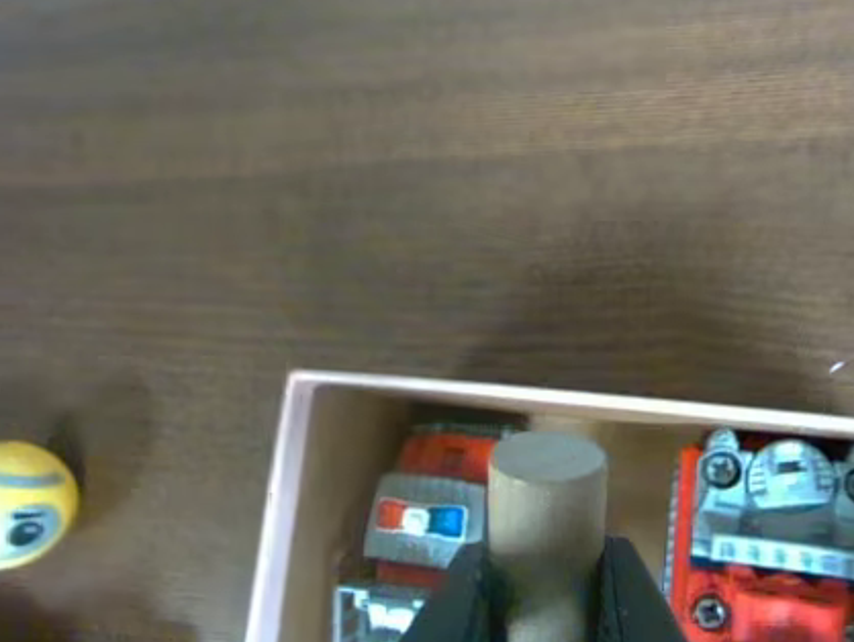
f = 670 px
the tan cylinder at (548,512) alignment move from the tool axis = 3 millimetres to the right, 18 millimetres up
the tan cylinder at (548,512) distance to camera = 80 millimetres
